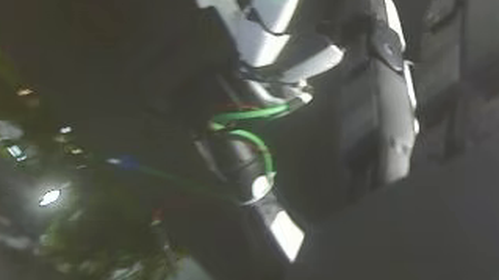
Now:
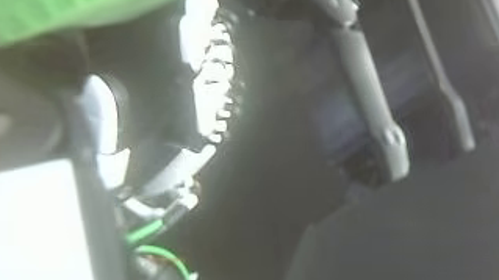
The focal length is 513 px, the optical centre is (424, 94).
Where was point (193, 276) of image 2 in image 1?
[273, 172]
